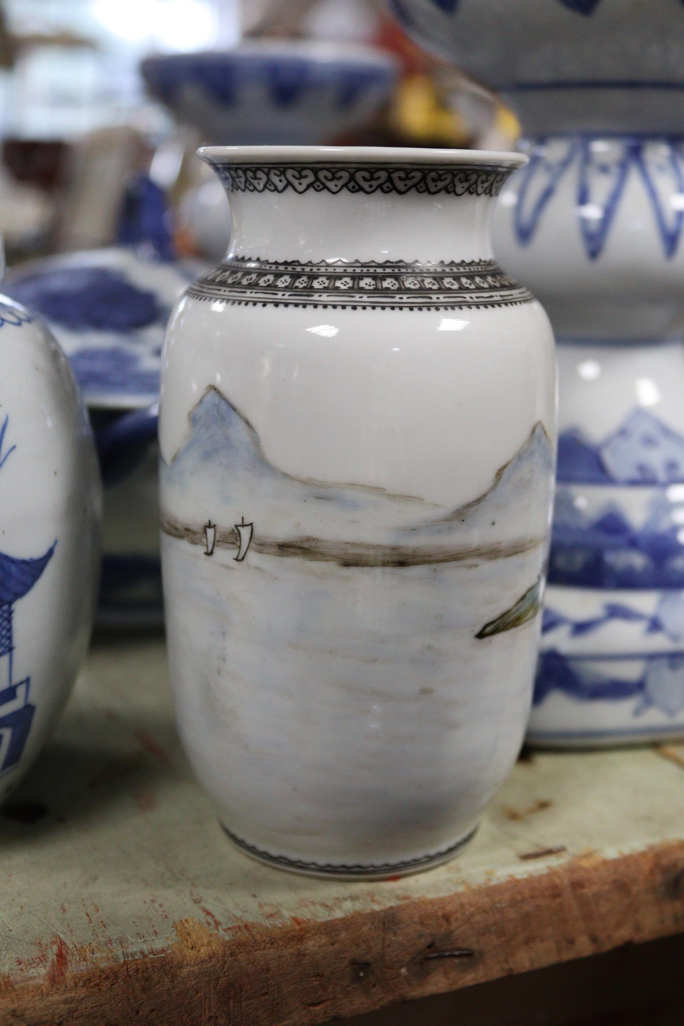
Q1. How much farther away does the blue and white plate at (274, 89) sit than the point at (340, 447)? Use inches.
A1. 10.7

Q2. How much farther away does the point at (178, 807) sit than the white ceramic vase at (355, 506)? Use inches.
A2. 3.2

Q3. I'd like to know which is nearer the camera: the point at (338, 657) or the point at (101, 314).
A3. point at (338, 657)

